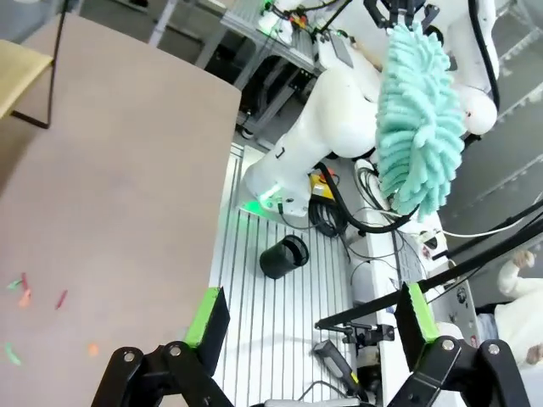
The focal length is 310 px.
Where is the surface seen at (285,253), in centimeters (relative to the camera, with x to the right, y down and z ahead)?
(3.4, 10.9, 72.2)

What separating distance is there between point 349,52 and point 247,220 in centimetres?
180.9

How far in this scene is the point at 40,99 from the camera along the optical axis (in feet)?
1.485

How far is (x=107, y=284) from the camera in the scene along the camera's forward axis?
1.332 ft

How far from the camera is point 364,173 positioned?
1.099 m

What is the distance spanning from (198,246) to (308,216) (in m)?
0.474

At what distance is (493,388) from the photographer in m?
0.062

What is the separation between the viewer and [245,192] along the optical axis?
0.828 meters

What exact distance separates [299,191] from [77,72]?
25.16 inches

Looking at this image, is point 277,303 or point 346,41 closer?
point 277,303

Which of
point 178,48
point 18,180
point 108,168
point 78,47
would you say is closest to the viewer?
point 18,180

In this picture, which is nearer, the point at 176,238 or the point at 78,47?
the point at 176,238

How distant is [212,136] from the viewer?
678 mm

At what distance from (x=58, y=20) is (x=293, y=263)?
89.3cm

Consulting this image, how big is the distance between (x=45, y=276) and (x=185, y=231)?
0.843 ft

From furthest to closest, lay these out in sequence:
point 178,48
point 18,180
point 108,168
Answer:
point 178,48 → point 108,168 → point 18,180

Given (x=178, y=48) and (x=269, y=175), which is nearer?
(x=269, y=175)

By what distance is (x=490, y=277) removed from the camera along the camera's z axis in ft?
6.141

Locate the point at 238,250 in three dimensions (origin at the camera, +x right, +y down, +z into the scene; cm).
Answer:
(-8.0, 10.4, 74.8)

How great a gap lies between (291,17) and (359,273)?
135.7cm

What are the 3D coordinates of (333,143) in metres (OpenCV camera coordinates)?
(0.131, -0.137, 0.635)

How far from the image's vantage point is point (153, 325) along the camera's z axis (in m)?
0.419

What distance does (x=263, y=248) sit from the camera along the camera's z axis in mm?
792
